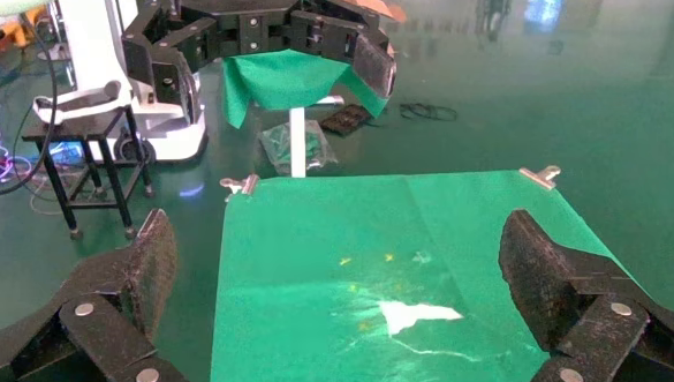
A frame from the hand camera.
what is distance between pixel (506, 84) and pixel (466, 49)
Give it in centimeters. Around 56.6 centimeters.
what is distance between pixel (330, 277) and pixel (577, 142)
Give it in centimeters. Around 205.2 centimeters.
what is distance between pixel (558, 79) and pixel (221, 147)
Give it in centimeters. Around 198.7 centimeters.
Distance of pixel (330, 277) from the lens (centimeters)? Close to 73.6 centimeters.
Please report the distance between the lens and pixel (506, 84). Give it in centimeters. Close to 293.0 centimeters.
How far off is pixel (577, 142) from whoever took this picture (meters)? Around 2.413 meters.
